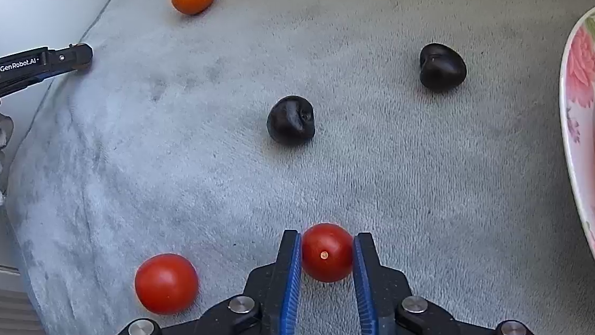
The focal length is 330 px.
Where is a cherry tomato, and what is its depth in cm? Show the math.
Location: (328, 246)
Endpoints: (327, 223), (327, 282)
Apparent size = 282 − 223 = 59 px
True size ≈ 2.4 cm
Depth = focal length × true size ÷ apparent size = 330 × 2.4 ÷ 59 = 13.4 cm
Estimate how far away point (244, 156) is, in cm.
17.3
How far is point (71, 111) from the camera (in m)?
0.240
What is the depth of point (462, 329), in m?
0.071
